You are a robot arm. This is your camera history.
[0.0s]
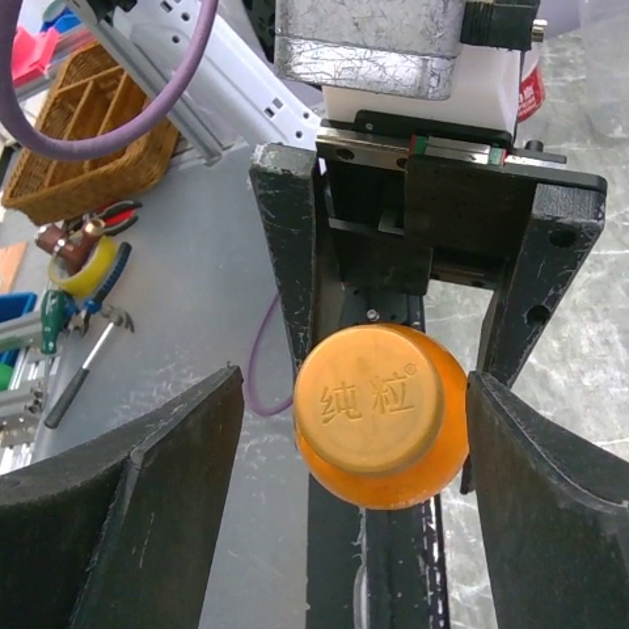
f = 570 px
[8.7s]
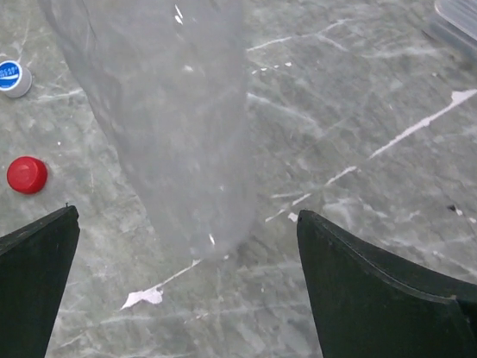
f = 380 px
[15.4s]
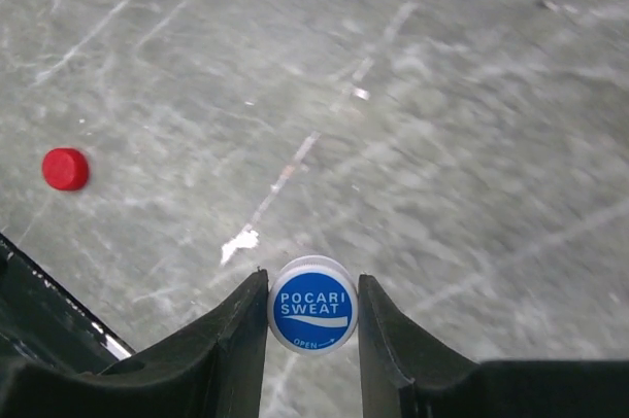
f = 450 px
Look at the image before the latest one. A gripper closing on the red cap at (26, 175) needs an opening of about 34 millimetres.
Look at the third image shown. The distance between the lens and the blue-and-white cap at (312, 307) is 132 millimetres.
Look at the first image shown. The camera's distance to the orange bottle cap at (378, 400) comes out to 146 millimetres.
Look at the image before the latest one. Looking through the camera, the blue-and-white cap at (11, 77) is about 331 millimetres away.
